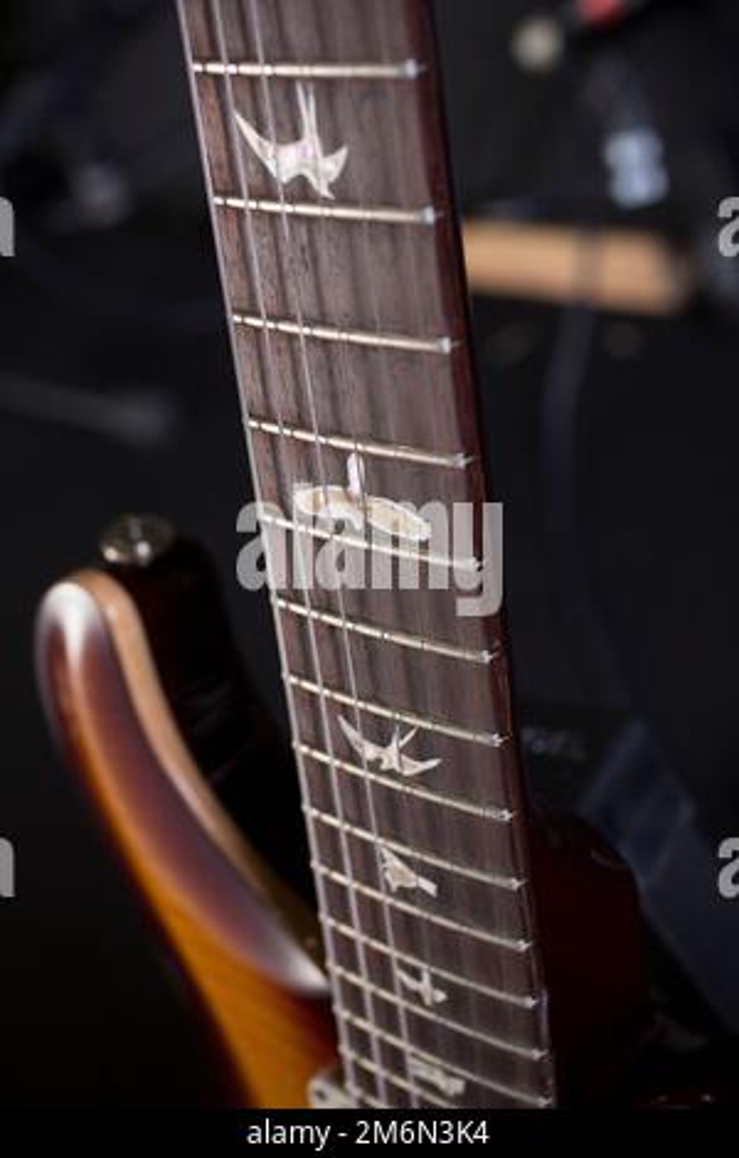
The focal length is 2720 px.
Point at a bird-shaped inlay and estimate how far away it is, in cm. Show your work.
Pixel: (299, 151)
Endpoints: (237, 114), (338, 178)
Apparent span = √((338 - 237)² + (178 - 114)²) = 120 px
Actual span ≈ 2.6 cm
Distance = focal length × actual span / apparent span = 2720 × 2.6 / 120 = 58.9 cm
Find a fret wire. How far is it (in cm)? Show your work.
Pixel: (311, 70)
Endpoints: (193, 67), (422, 72)
Apparent span = √((422 - 193)² + (72 - 67)²) = 229 px
Actual span ≈ 4.6 cm
Distance = focal length × actual span / apparent span = 2720 × 4.6 / 229 = 54.6 cm
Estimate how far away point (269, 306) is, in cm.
61.6
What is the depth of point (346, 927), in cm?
70.4
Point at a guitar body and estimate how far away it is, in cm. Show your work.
Pixel: (240, 888)
Endpoints: (38, 666), (609, 1095)
Apparent span = √((609 - 38)² + (1095 - 666)²) = 714 px
Actual span ≈ 19.1 cm
Distance = focal length × actual span / apparent span = 2720 × 19.1 / 714 = 72.8 cm
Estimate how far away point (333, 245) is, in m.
0.587
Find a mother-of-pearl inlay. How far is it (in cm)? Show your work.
Pixel: (360, 506)
Endpoints: (296, 486), (429, 528)
Apparent span = √((429 - 296)² + (528 - 486)²) = 139 px
Actual span ≈ 3.2 cm
Distance = focal length × actual span / apparent span = 2720 × 3.2 / 139 = 62.6 cm
